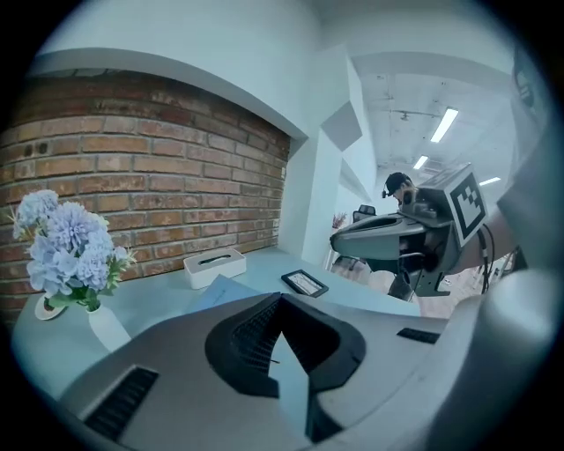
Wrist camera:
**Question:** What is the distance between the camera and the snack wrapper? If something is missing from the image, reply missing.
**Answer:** missing

